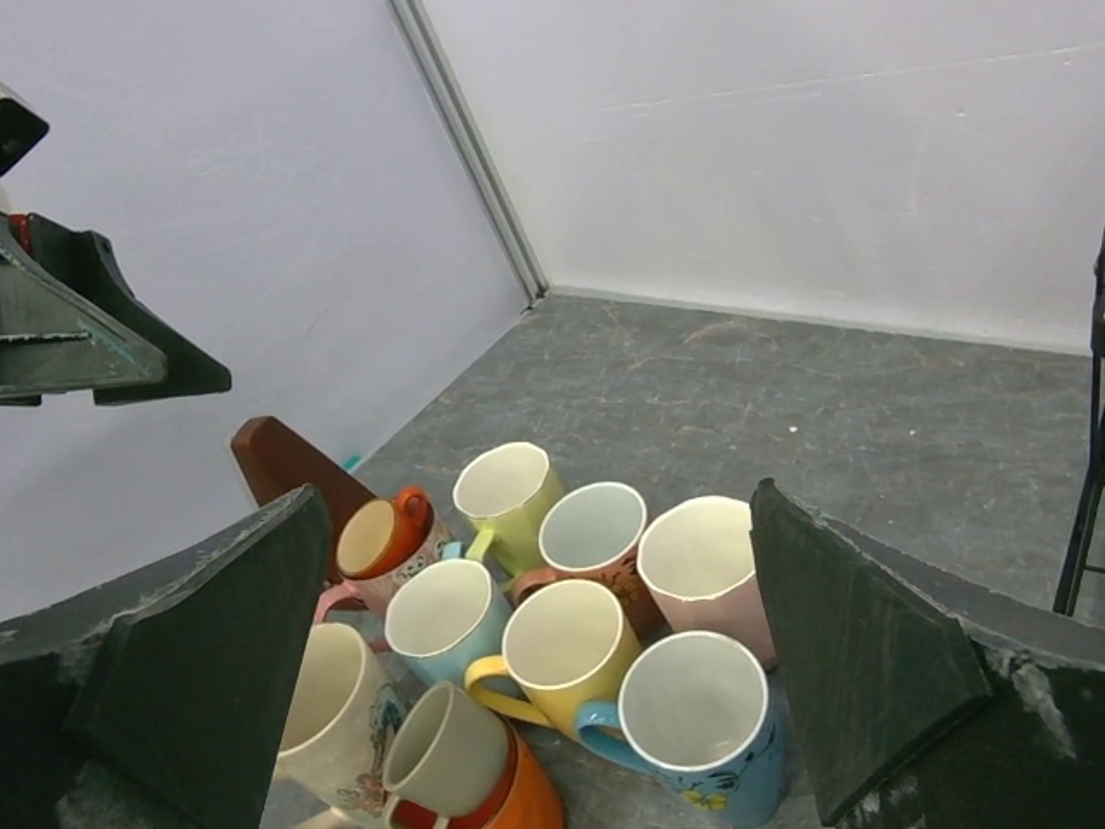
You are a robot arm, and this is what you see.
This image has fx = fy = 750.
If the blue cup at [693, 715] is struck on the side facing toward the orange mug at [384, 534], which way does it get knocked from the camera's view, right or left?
right
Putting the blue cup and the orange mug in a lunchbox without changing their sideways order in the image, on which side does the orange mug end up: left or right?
left
